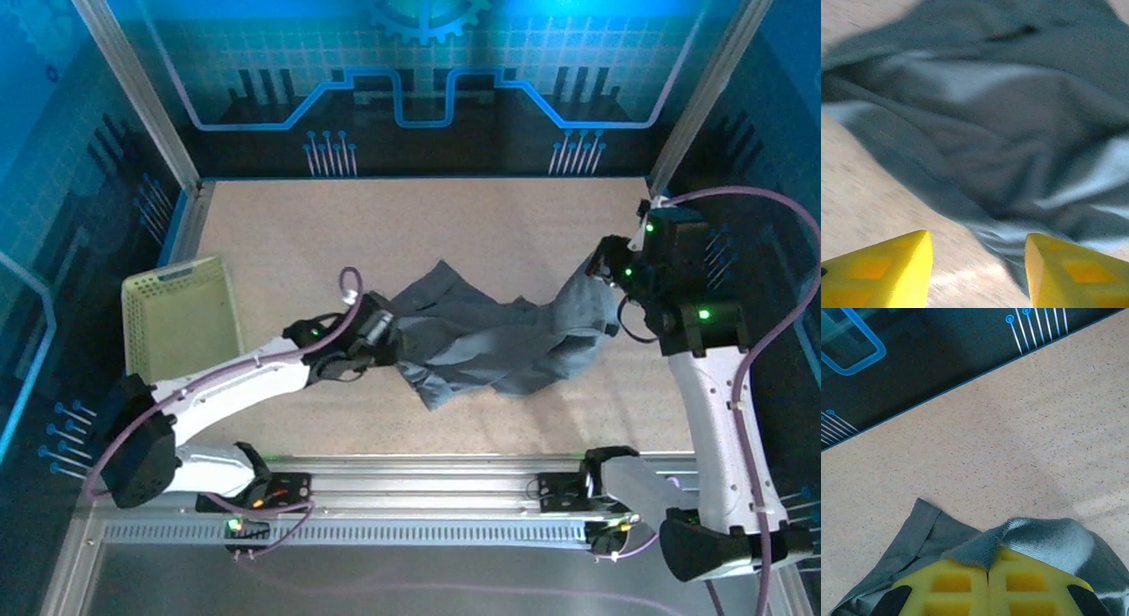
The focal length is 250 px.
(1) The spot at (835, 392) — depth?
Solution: 24.3 in
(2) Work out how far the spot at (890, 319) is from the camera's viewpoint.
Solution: 19.4 in
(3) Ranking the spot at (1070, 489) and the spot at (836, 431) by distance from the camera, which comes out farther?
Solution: the spot at (836, 431)
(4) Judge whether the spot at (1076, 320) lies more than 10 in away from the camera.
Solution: yep
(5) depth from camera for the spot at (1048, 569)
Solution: 2.8 in
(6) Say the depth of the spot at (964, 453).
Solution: 20.9 in
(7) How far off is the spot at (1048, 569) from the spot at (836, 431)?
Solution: 30.9 in
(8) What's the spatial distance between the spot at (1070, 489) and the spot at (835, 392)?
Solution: 22.7 in
